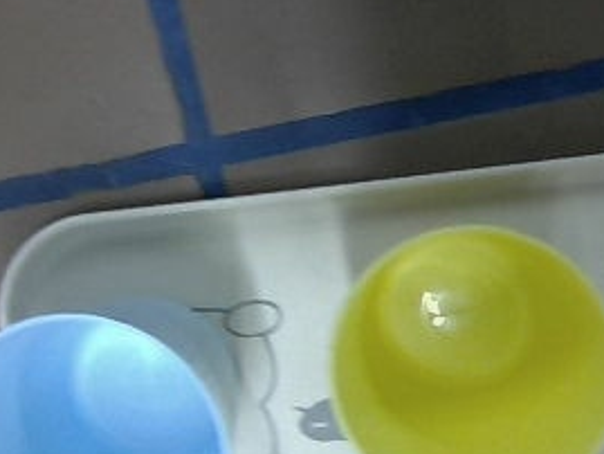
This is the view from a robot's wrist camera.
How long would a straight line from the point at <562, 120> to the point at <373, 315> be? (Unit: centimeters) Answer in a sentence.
A straight line from the point at <562, 120> to the point at <373, 315> would be 9.1 centimeters long.
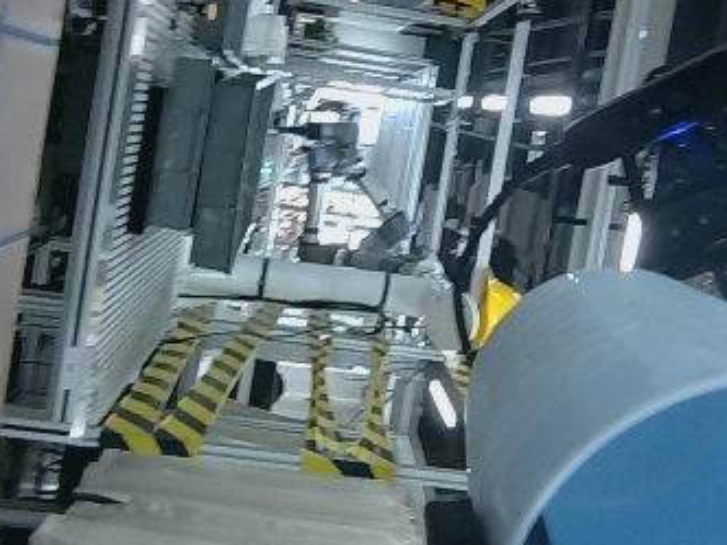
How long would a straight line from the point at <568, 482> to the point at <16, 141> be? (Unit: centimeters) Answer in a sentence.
A straight line from the point at <568, 482> to the point at <16, 141> would be 111.8 centimeters long.
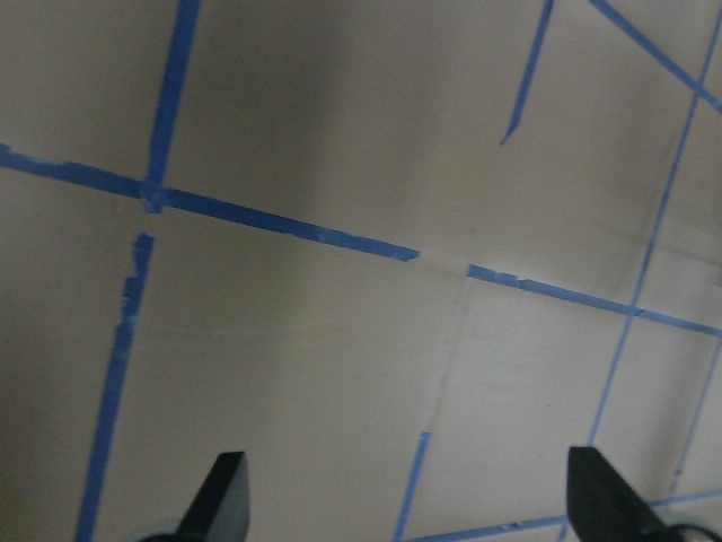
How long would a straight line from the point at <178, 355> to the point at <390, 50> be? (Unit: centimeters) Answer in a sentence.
A straight line from the point at <178, 355> to the point at <390, 50> would be 22.6 centimeters long.
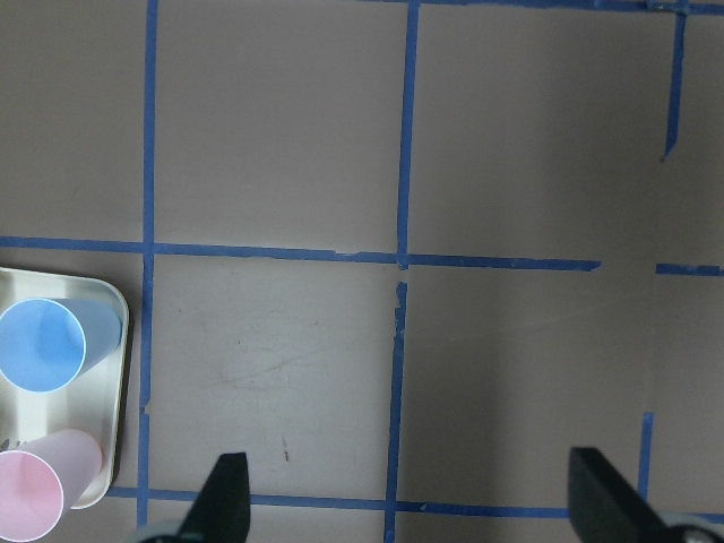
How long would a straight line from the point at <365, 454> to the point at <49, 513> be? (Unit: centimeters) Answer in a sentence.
A straight line from the point at <365, 454> to the point at <49, 513> would be 27.7 centimeters long.
